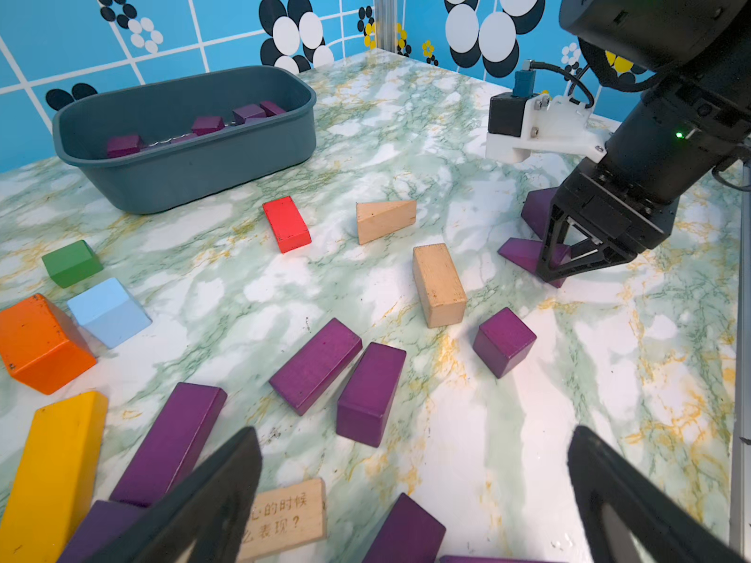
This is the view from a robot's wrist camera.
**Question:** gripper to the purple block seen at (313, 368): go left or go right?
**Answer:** left

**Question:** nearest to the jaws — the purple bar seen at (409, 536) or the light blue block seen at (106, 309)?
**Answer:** purple bar

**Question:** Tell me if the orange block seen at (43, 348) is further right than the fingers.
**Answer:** no

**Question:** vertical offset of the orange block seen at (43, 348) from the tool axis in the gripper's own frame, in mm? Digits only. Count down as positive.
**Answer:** 47

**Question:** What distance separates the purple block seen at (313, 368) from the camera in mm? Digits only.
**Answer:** 213

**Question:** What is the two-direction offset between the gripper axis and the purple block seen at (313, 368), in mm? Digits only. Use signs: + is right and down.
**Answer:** [-64, 67]

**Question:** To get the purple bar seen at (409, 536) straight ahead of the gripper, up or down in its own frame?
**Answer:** down

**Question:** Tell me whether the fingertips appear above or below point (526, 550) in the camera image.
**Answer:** above

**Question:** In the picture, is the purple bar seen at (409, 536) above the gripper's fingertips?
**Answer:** no

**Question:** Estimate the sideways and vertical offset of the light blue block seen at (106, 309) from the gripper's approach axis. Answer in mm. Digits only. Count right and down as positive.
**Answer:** [-209, 37]

